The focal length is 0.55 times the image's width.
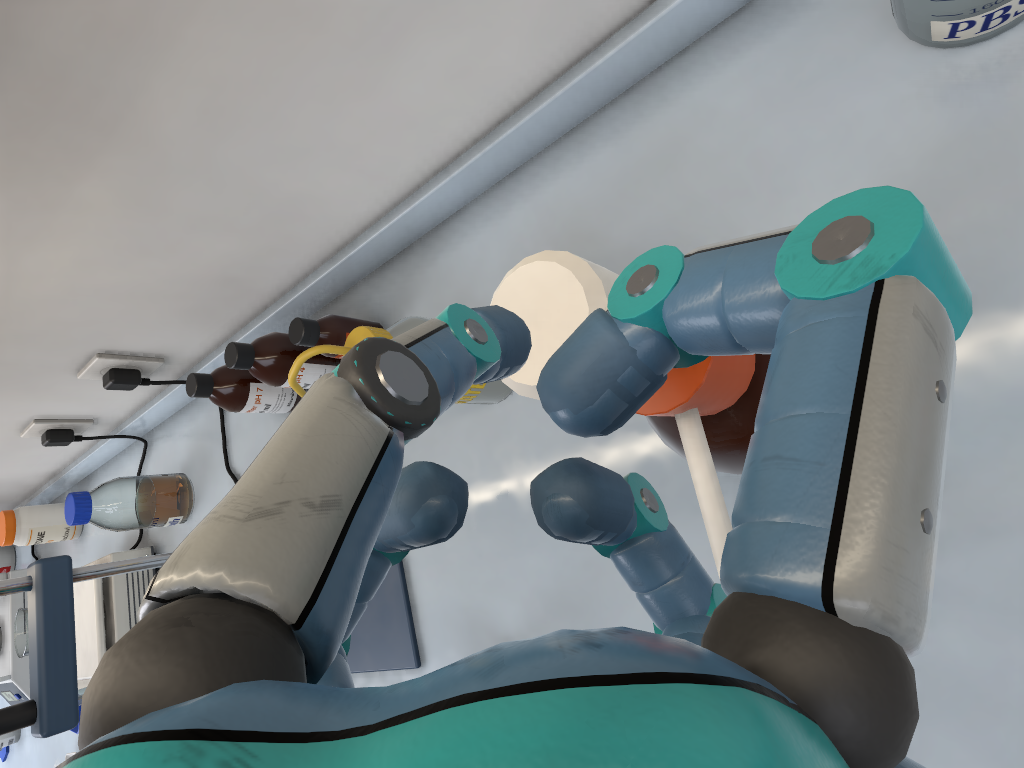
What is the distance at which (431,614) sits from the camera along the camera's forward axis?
2.012 ft

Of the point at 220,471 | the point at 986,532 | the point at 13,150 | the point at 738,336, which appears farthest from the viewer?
the point at 220,471

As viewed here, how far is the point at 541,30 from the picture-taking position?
17.23 inches

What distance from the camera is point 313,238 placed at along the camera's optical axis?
2.075 ft

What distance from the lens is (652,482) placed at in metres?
0.468

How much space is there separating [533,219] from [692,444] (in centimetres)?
38.2

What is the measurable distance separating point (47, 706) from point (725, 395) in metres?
0.534

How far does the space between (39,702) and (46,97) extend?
17.27 inches

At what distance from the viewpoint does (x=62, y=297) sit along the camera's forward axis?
2.060ft

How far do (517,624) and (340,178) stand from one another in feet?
1.496

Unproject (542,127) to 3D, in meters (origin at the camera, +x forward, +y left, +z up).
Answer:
(0.520, -0.028, 0.233)

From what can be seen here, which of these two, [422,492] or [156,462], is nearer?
[422,492]

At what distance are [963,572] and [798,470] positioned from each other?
397mm

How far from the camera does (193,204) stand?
21.01 inches

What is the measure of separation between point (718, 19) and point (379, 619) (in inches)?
26.21

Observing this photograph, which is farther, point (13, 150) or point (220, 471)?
point (220, 471)

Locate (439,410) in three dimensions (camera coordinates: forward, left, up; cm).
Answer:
(8.1, 1.0, -0.4)

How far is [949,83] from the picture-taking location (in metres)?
0.360

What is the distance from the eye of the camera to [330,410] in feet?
0.222

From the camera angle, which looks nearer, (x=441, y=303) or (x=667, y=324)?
(x=667, y=324)

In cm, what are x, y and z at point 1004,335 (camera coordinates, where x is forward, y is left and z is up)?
(33.8, -29.0, 2.9)

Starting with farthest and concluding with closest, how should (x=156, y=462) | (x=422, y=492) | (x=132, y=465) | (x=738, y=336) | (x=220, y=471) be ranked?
(x=132, y=465) > (x=156, y=462) > (x=220, y=471) > (x=422, y=492) > (x=738, y=336)

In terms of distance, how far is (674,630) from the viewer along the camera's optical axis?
0.361 feet
